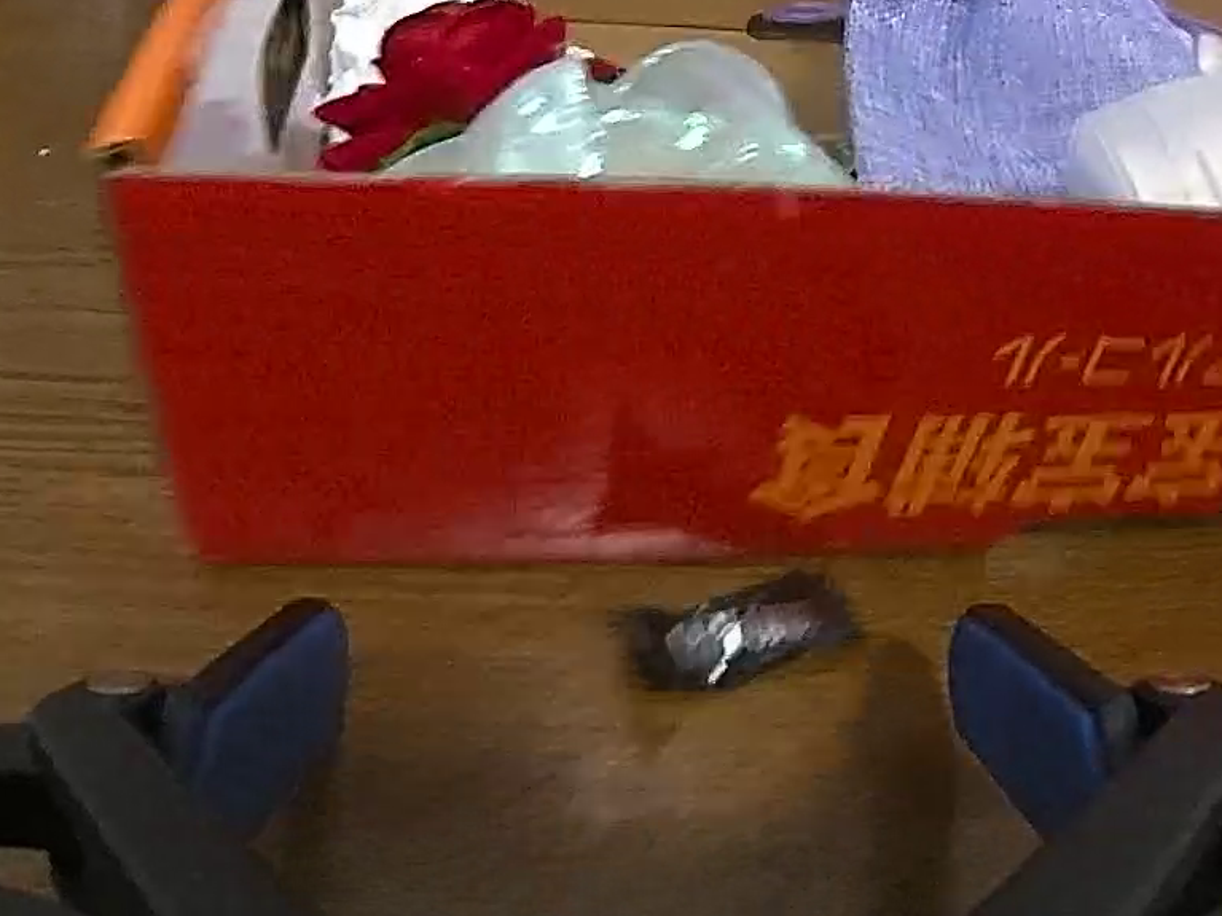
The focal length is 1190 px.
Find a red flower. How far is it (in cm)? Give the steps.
Position in the image: (453, 62)
Edge pixels: (320, 154), (527, 2)
Apparent size = √((527 - 320)² + (154 - 2)²) = 257 px
Actual size ≈ 5.2 cm
Distance from the camera = focal length × actual size / apparent size = 1190 × 5.2 / 257 = 24.1 cm
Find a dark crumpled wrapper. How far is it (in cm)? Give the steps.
Position in the image: (740, 631)
Edge pixels: (626, 662), (852, 607)
Apparent size = √((852 - 626)² + (662 - 607)²) = 233 px
Actual size ≈ 3.5 cm
Distance from the camera = focal length × actual size / apparent size = 1190 × 3.5 / 233 = 17.9 cm
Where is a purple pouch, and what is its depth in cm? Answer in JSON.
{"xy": [979, 31], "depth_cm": 26.1}
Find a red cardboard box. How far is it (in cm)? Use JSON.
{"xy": [501, 381], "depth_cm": 15.5}
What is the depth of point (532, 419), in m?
0.160
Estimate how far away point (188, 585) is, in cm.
17.2
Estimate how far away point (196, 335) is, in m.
0.144
